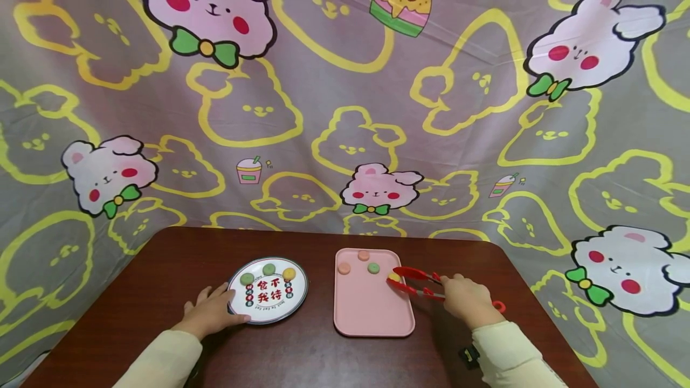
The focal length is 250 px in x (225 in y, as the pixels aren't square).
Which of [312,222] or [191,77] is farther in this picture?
[312,222]

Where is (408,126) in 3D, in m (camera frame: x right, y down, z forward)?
(0.124, -0.147, 0.500)

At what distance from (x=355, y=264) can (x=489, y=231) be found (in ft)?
1.387

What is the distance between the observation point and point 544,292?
1.986ft

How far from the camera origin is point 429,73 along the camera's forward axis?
42.9 centimetres

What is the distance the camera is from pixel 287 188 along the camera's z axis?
2.119 feet

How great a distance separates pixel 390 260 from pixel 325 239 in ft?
0.667

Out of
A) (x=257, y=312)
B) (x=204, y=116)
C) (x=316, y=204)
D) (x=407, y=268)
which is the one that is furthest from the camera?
(x=316, y=204)

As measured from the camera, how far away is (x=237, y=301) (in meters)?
0.553

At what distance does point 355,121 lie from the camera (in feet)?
1.670

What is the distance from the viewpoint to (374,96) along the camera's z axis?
18.46 inches

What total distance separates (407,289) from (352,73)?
50.6cm

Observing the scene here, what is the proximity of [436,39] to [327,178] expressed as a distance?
0.370 meters

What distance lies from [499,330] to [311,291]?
0.374 metres

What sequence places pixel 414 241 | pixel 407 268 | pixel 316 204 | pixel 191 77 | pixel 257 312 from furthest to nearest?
pixel 414 241 > pixel 316 204 > pixel 407 268 > pixel 257 312 > pixel 191 77

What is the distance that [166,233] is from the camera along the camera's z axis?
691 millimetres

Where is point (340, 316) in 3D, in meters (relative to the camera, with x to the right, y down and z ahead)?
(-0.011, 0.288, 0.538)

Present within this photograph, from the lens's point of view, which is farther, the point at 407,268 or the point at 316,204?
the point at 316,204

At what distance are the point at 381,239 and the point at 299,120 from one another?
45.4 cm

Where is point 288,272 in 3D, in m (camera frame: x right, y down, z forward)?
(-0.136, 0.210, 0.613)

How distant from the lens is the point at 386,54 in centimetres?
41.2

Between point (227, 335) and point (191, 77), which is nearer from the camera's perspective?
point (191, 77)

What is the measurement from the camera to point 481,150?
1.755 feet
